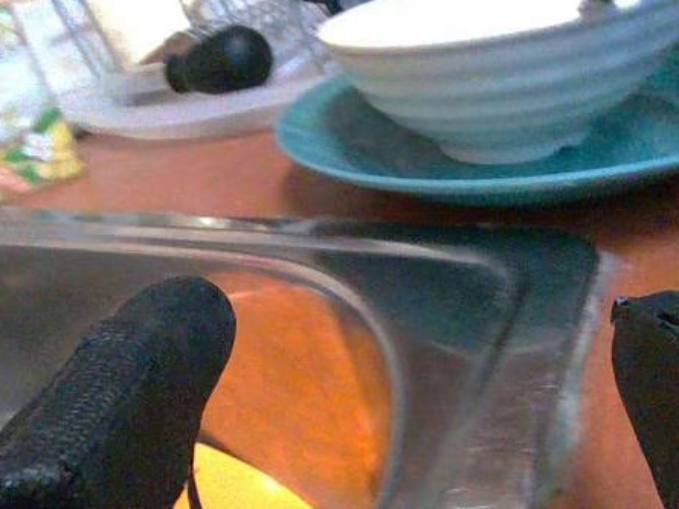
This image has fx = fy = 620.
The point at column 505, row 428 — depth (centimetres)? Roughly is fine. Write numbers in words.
Fourteen centimetres

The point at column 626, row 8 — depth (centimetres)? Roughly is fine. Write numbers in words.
Seventeen centimetres

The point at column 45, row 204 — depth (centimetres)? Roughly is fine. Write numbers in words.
Forty centimetres

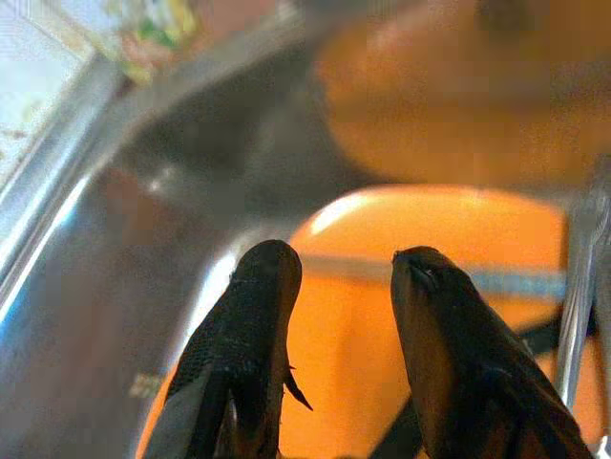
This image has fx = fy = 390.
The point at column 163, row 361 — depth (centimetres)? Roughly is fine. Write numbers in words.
Thirty-three centimetres

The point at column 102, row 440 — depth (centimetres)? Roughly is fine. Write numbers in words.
Twenty-nine centimetres

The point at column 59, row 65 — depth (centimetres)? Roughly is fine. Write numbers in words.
Thirty-six centimetres

